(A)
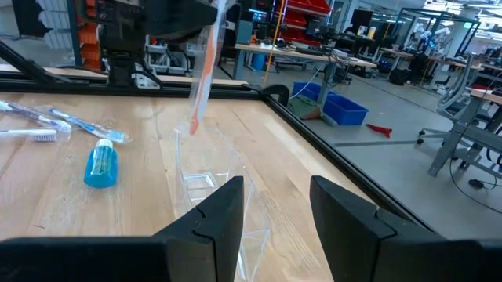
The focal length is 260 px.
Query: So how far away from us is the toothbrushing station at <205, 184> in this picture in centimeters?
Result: 36.5
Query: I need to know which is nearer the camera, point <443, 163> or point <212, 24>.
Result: point <212, 24>
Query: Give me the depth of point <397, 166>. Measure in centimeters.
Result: 238.8
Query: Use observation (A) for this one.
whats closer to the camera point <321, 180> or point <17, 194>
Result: point <321, 180>
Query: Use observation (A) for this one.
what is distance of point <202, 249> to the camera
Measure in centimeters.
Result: 5.0
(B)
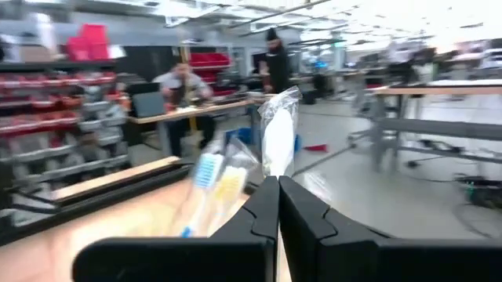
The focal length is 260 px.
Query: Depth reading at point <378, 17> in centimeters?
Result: 438.8
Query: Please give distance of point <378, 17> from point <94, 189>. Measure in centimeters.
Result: 515.3
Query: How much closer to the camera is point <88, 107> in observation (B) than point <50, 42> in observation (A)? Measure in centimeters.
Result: 36.4
